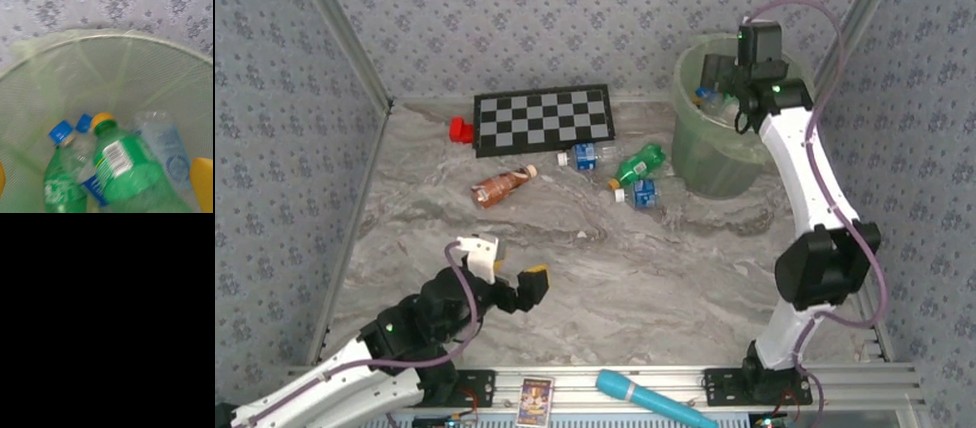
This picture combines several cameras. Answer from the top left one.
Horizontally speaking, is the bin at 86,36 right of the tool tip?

No

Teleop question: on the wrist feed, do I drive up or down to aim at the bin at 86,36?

Up

